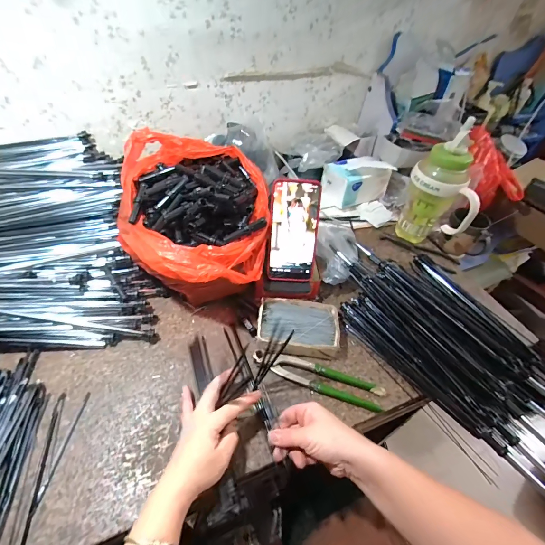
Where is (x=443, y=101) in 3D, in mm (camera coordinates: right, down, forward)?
(472, -472, 840)

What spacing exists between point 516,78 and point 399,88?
18.94 inches

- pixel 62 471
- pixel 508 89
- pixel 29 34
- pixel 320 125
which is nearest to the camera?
pixel 62 471

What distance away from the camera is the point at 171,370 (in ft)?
1.511

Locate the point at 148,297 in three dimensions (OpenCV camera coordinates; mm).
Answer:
(-221, 44, 544)

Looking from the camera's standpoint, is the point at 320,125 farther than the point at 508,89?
No

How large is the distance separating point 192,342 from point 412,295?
0.394 meters

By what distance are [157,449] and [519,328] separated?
647 mm

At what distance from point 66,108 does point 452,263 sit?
2.829ft

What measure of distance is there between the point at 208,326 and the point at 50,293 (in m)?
0.247

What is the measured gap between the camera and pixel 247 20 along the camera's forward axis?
0.599 metres

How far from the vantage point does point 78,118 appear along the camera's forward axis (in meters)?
0.608

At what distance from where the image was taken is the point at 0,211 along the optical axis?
0.529m

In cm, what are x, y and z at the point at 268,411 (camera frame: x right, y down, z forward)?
(-0.5, 18.4, 40.5)

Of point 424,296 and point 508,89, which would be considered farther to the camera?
point 508,89

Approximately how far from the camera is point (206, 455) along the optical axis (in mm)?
335

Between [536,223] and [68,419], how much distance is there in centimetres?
114.5

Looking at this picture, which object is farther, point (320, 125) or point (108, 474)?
point (320, 125)

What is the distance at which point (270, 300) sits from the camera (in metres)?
0.519

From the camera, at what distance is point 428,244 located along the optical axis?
708 mm

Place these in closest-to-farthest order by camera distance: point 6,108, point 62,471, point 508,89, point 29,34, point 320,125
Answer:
1. point 62,471
2. point 29,34
3. point 6,108
4. point 320,125
5. point 508,89

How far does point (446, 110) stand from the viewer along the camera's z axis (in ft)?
2.743

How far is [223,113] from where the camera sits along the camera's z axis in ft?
2.334
